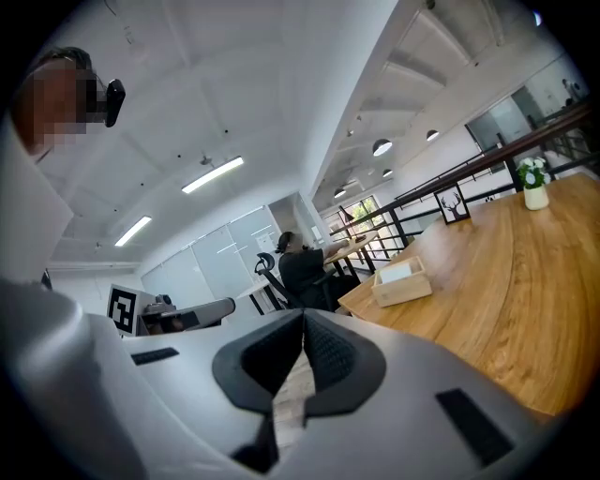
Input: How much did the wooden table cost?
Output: I can't tell the table's price from the photo.
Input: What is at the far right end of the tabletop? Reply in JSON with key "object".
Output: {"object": "white vase with white flowers"}
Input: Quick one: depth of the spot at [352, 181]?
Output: 18.7 ft
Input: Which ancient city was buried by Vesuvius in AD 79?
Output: Pompeii
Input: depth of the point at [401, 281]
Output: 1.1 ft
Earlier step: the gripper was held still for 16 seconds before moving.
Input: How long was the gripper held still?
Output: 16 seconds
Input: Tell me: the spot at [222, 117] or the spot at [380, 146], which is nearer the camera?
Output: the spot at [222, 117]
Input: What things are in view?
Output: A wooden table with a box, a framed picture and a vase of flowers, plus a seated person, an office chair, railings, ceiling lights, a black-and-white marker, a person with a blurred face and a gripper.
